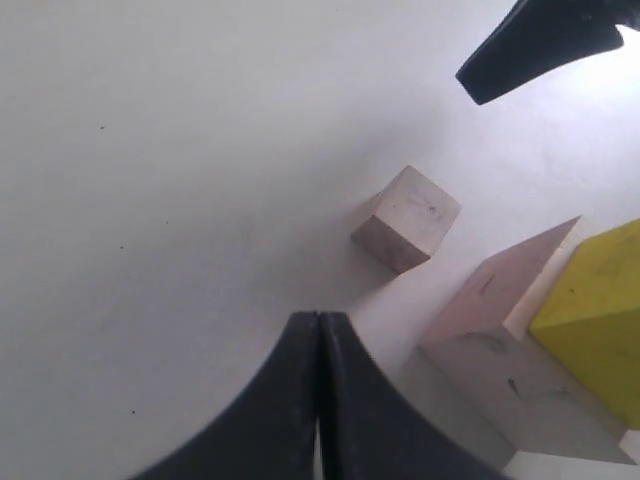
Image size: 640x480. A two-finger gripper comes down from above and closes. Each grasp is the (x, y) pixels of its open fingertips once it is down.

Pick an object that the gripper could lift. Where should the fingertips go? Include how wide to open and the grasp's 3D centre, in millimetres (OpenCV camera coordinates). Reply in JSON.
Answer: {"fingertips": [[356, 196], [438, 258]], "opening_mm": 61, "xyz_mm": [47, 6, 293]}

